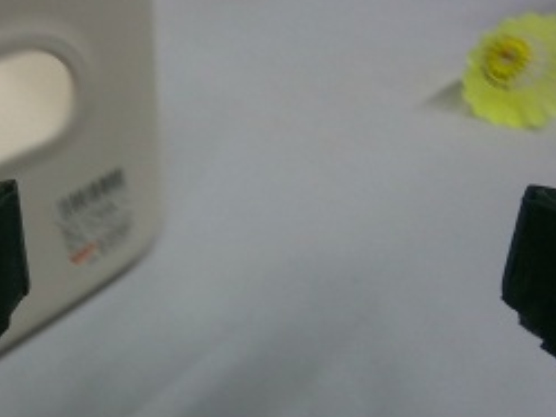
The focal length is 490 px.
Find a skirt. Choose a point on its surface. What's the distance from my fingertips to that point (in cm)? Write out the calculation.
Where the fingertips would meet: pixel (261, 214), depth: about 11.4 cm
Skirt: pixel (530, 68), depth: about 28.8 cm
Forward = object depth - fingertip depth = 28.8 - 11.4 = 17.4 cm
Right of the fingertips: about 17.5 cm
Down from the fingertips: about -7.5 cm
Straight-line distance = sqrt(forward^2 + right^2 + down^2) = sqrt(17.4^2 + 17.5^2 + (-7.5)^2) = 25.8 cm
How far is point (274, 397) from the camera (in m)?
0.172
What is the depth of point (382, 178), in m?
0.258
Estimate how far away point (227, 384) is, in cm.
17.5
